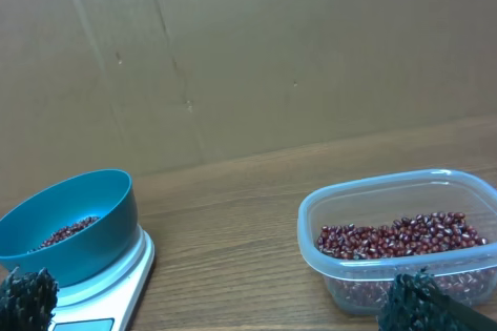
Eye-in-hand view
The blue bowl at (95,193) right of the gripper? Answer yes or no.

no

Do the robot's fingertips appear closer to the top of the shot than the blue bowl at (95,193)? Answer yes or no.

No.

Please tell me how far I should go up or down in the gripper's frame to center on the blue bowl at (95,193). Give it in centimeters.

Down 15.8cm.

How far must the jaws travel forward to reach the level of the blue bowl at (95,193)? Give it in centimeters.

Approx. 33.4cm.

